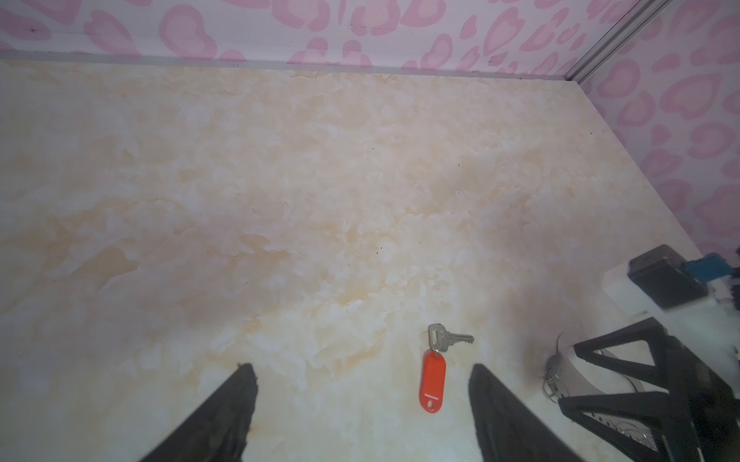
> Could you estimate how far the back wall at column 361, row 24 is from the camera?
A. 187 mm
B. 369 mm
B. 369 mm
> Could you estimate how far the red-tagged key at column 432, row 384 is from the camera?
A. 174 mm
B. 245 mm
B. 245 mm
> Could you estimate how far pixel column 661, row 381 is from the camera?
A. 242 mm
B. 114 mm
A. 242 mm
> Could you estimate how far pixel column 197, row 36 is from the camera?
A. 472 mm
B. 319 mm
B. 319 mm
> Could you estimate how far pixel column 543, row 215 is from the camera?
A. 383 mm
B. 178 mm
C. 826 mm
A. 383 mm
